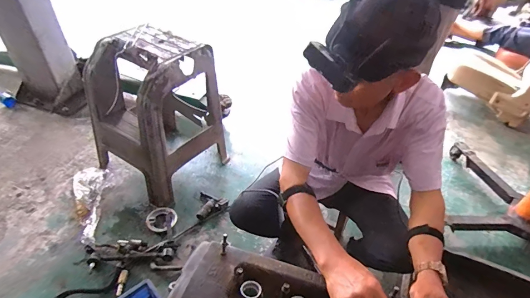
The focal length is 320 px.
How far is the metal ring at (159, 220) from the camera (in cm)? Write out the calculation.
Endpoints: (145, 220), (177, 220)
Physical span ~ 13.0 cm
Span in pixels = 177 - 145 = 32 px
Distance = focal length * physical span / span in pixels = 320 * 13.0 / 32 = 130.0 cm
